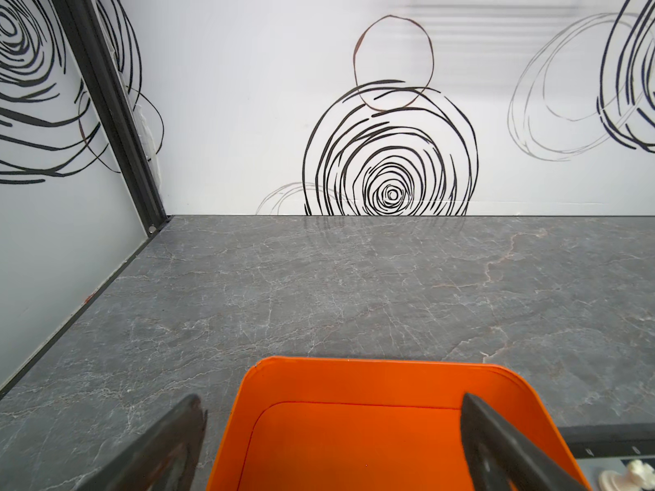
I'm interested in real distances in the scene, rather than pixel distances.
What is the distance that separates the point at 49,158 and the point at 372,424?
0.450 meters

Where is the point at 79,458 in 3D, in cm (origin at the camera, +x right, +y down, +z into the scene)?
(-17.0, 13.7, 19.0)

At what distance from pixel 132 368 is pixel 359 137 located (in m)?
0.416

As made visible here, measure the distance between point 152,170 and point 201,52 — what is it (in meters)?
0.205

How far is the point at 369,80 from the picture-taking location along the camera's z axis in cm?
42.5

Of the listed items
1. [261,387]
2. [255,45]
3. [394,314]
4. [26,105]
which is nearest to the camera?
[261,387]

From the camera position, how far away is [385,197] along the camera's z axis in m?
0.510

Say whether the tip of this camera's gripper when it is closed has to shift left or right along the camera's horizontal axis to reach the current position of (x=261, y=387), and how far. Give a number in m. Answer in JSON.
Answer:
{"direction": "left", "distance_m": 0.047}

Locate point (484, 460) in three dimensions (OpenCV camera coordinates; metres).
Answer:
(0.045, 0.058, 0.078)

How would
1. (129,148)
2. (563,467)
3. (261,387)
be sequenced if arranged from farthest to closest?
(129,148) > (261,387) > (563,467)

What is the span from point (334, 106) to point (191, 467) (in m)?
0.454

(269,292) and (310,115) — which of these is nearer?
(269,292)

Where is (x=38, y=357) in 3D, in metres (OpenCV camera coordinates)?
(-0.264, 0.096, 0.255)

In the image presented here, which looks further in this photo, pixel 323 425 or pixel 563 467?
pixel 323 425

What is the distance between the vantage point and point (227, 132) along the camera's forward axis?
46.4cm

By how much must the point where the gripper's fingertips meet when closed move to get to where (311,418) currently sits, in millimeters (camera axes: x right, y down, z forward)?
(-13, 69, 111)

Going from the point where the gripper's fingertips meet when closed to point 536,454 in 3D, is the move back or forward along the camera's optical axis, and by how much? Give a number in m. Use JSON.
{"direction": "back", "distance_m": 0.029}

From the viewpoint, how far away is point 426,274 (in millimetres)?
345

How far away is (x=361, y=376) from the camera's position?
0.191 meters

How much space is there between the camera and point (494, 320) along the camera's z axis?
285 millimetres

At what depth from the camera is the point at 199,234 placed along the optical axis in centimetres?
42.7

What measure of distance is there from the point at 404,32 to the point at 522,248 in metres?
0.337

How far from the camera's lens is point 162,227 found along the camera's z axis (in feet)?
1.549

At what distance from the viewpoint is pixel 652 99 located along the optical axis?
42.3 cm

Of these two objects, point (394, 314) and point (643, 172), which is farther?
point (643, 172)

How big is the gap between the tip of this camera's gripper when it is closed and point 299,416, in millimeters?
134

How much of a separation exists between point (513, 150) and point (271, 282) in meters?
0.453
